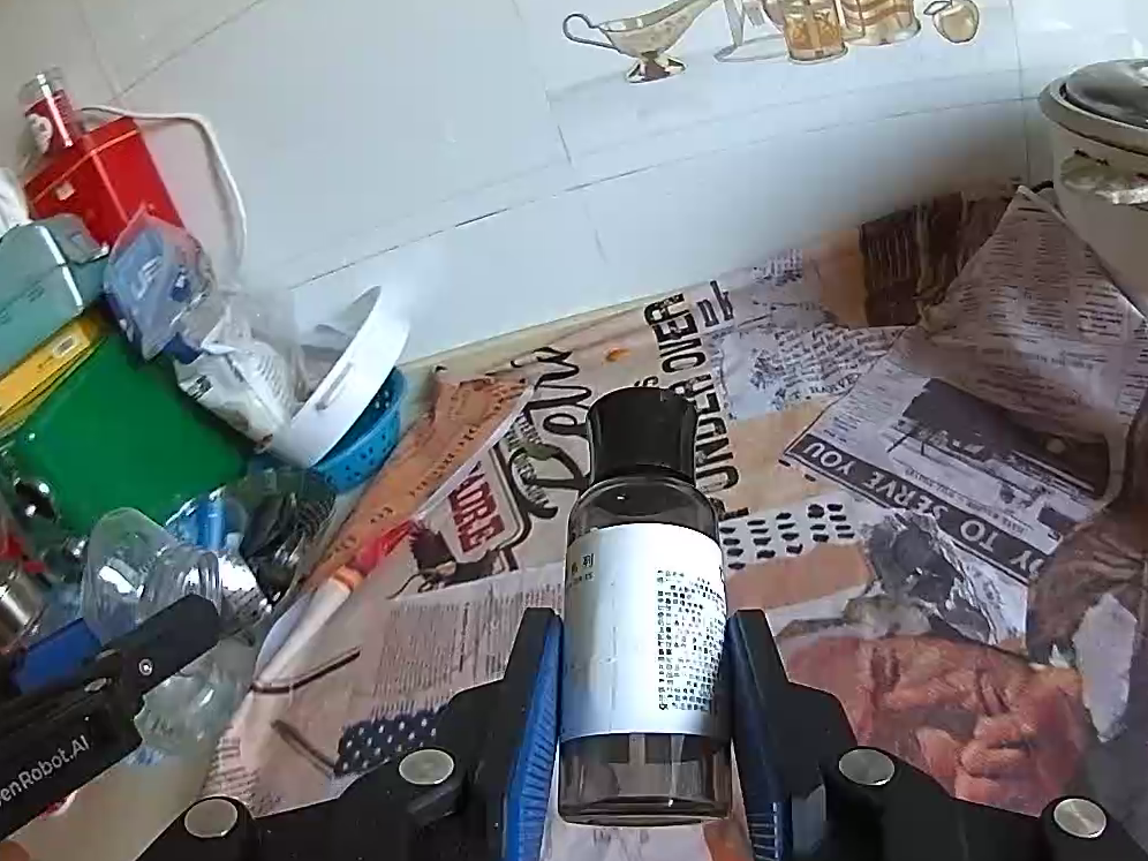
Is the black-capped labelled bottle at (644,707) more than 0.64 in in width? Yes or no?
yes
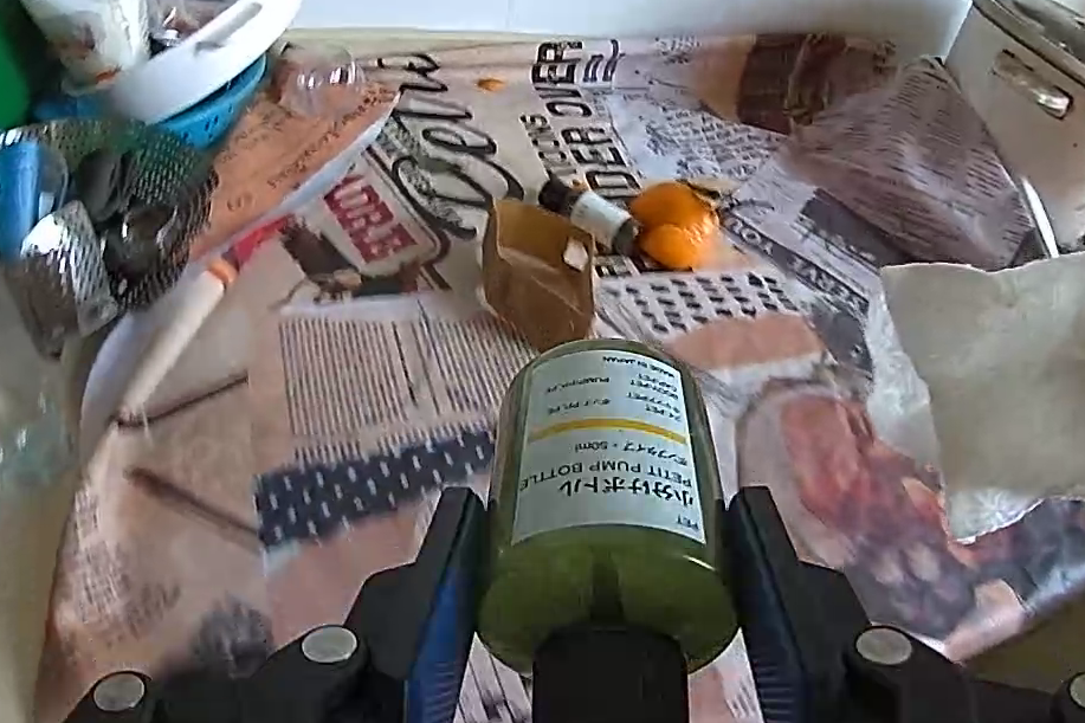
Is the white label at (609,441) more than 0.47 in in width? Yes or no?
yes
